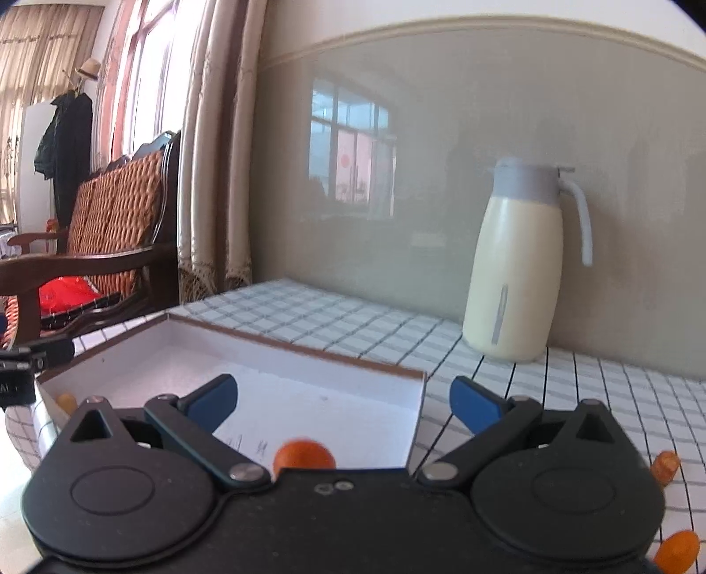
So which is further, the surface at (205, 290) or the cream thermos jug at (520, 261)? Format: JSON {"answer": "surface at (205, 290)"}
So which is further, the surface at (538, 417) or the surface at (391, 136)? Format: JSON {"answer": "surface at (391, 136)"}
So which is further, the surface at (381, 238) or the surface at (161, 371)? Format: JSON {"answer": "surface at (381, 238)"}
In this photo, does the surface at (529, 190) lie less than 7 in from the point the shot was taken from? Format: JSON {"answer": false}
